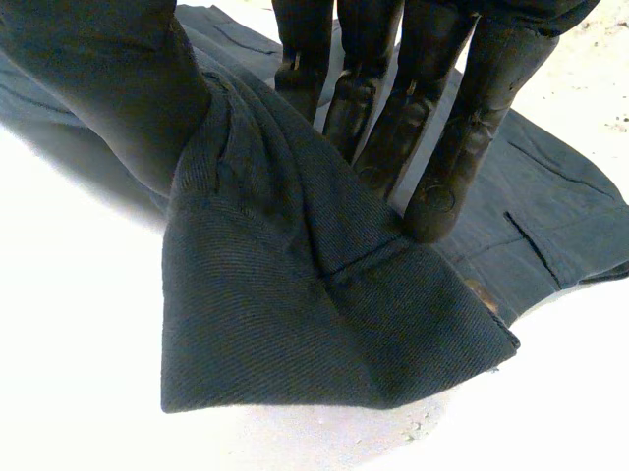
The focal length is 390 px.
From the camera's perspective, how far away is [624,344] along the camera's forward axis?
221mm

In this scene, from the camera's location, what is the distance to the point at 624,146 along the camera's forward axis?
514mm

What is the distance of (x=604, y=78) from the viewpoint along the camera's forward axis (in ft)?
1.68

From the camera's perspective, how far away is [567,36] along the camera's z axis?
0.53 m
